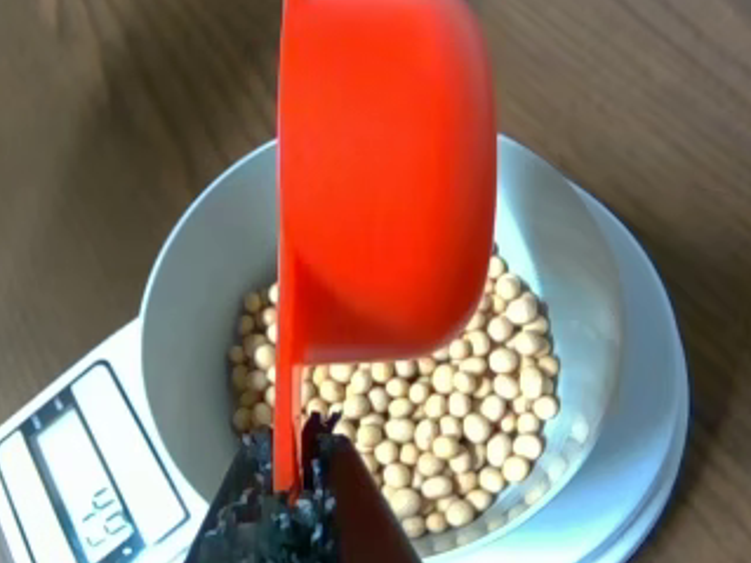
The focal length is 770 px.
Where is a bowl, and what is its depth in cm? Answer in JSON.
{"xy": [215, 262], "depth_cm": 22.3}
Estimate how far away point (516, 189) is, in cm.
20.0
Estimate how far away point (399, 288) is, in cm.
9.9
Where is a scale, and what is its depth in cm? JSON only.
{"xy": [100, 509], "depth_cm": 24.9}
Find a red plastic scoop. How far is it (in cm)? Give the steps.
Pixel: (387, 97)
Opposite edges: (281, 230), (491, 233)
Size in pixels = √((491 - 281)² + (233 - 230)²) = 210 px
Physical size ≈ 2.8 cm
Distance = focal length · physical size / size in pixels = 770 · 2.8 / 210 = 10.3 cm
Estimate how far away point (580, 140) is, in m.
0.29
